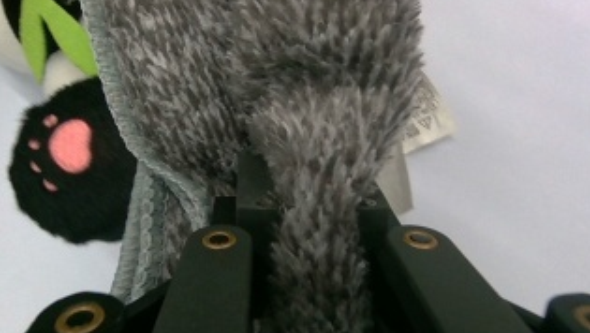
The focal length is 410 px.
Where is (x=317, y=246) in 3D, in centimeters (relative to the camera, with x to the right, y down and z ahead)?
(0.4, 1.5, 7.8)

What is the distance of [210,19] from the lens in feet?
0.375

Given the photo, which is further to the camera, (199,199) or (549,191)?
(549,191)

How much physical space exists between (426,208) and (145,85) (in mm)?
131

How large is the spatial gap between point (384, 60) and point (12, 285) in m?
0.239

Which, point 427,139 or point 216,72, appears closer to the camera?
point 216,72

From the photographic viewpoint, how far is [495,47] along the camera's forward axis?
0.659 feet

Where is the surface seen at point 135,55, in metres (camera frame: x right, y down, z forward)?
(-0.051, -0.035, 0.124)

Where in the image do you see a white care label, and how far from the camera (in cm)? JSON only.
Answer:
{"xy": [426, 115], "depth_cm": 19.9}

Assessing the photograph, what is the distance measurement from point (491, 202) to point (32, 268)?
23.7cm

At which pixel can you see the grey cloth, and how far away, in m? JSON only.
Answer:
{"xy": [313, 96], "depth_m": 0.086}

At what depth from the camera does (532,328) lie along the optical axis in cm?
6.6

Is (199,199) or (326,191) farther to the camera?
(199,199)

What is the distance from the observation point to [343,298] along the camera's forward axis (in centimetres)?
7.7

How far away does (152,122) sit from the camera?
0.121 m

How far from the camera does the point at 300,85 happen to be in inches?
3.43

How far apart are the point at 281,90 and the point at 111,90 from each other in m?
0.069

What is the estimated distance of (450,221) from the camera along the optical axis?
0.605 ft

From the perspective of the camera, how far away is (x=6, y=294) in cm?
21.7
